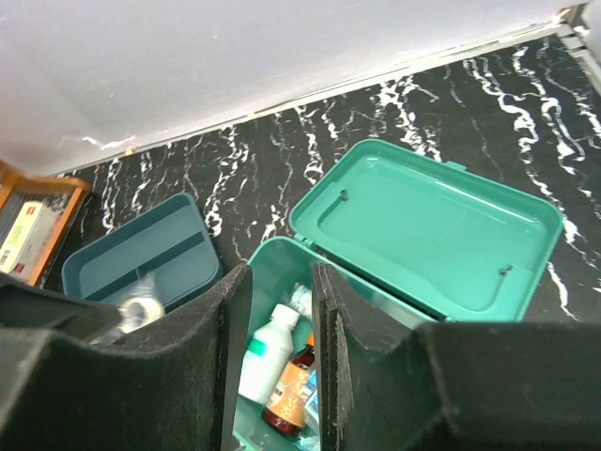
What's the range from the camera to pixel column 88, row 85? Use a full sentence.
Pixel column 88, row 85 sits 557 millimetres from the camera.
How far does the camera sit from pixel column 283, row 352? Use a full sentence.
In this image, the depth of pixel column 283, row 352 is roughly 382 millimetres.
Which sits closer to the camera, pixel column 227, row 398 or pixel column 299, row 307, in this frame? Use a full sentence.
Depth-wise, of pixel column 227, row 398 and pixel column 299, row 307, the nearer is pixel column 227, row 398.
